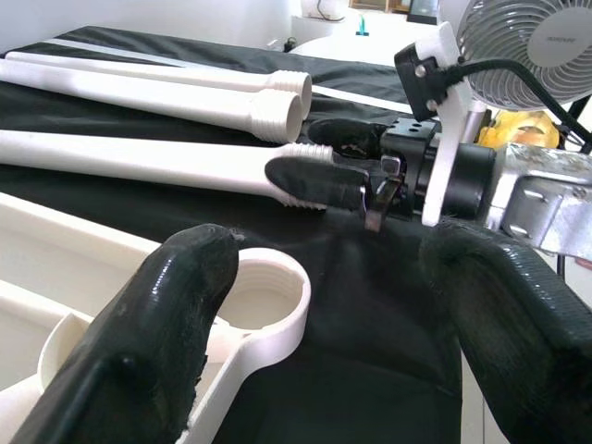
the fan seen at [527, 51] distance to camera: 0.309 metres
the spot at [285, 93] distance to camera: 0.355 metres
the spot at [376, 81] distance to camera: 0.511 metres
